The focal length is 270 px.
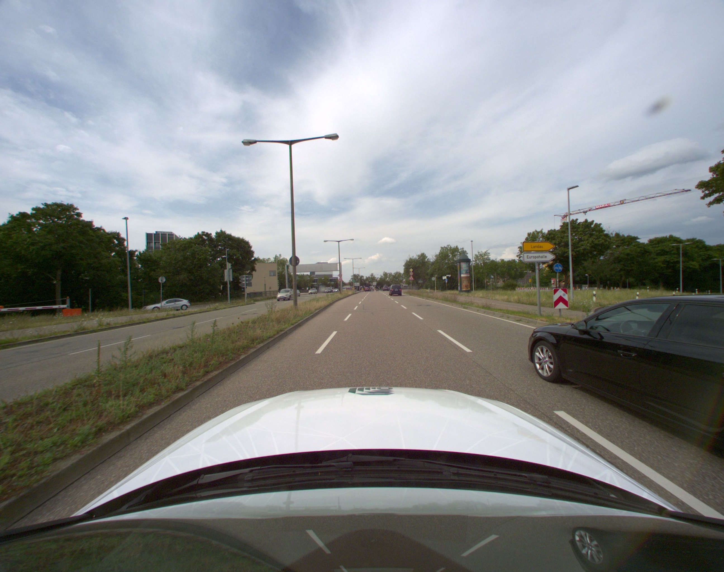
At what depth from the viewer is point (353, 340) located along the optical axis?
24.9 ft

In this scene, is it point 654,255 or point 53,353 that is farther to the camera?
point 654,255

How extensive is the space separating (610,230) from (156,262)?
3186 inches

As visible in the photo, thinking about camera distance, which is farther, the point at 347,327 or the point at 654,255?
the point at 654,255

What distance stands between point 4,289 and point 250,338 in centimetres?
4455

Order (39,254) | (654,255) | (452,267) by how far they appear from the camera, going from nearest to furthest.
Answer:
(39,254), (452,267), (654,255)

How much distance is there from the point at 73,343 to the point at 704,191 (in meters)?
35.9

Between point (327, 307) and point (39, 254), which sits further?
point (39, 254)

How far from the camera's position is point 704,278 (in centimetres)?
7704

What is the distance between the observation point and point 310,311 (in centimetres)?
1423

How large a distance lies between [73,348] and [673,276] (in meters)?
115

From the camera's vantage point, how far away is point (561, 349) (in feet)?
12.8

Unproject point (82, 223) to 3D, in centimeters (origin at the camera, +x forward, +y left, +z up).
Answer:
(2780, 2922, 618)

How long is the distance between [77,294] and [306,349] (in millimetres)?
42373

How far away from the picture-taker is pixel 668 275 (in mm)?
74899

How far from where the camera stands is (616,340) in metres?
3.02

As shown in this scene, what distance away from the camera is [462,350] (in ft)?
20.4

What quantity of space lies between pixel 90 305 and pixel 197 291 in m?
12.7

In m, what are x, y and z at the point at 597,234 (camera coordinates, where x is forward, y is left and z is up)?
(49.55, -42.06, 9.01)

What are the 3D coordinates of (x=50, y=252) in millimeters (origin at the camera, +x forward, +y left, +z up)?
(25437, 29766, 2991)

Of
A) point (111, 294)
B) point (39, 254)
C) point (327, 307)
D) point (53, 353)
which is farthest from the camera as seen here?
point (111, 294)

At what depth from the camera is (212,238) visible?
47521 millimetres

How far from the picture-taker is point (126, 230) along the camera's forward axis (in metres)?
23.3
